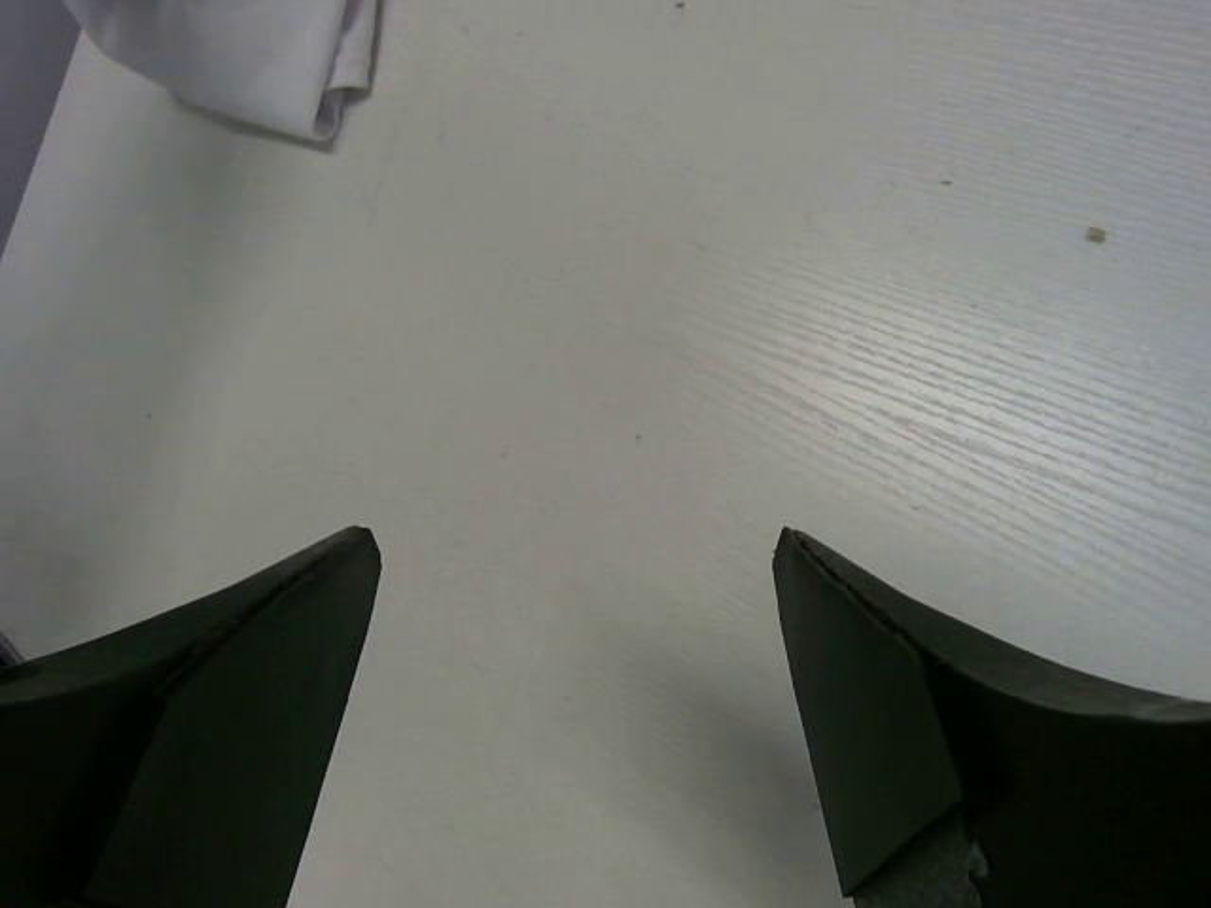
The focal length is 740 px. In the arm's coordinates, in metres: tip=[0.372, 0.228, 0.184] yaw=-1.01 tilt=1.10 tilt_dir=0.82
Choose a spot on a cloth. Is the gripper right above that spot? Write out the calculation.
Cloth: at (275, 65)
Where the gripper would land: (775, 563)
Gap right in the image ≈ -0.275 m
Gap up in the image ≈ 0.287 m
Image right, in the arm's axes = (cos(yaw), sin(yaw)) = (cos(-1.01), sin(-1.01)) = (0.532, -0.847)
Image up, in the arm's axes = (-sin(yaw), cos(yaw)) = (0.847, 0.532)
Move = gap right × image right + gap up × image up = -0.275 × (0.532, -0.847) + 0.287 × (0.847, 0.532) = (0.097, 0.386) m
New position = tip + move = (0.372, 0.228) + (0.097, 0.386) = (0.469, 0.614) m
Length of the move = √(0.097² + 0.386²) = 0.398 m
Lined up (within 0.02 m)? 0.398 ≥ 0.02, so no
